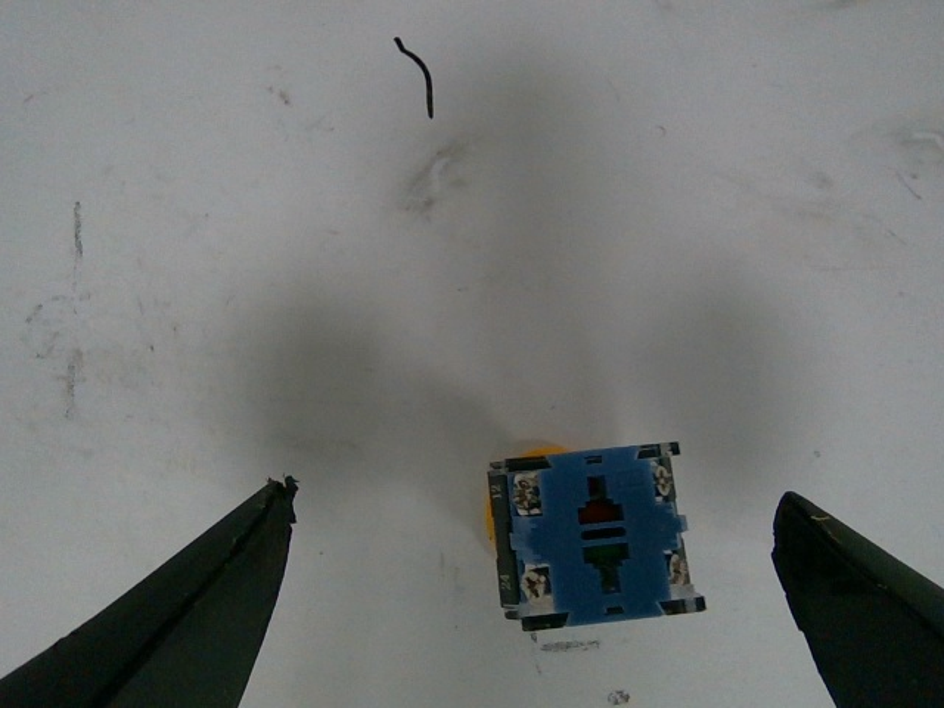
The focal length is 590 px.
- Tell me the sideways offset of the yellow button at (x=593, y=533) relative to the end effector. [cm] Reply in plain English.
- The TCP must translate sideways to align with the yellow button at (x=593, y=533), by 1.2 centimeters right.
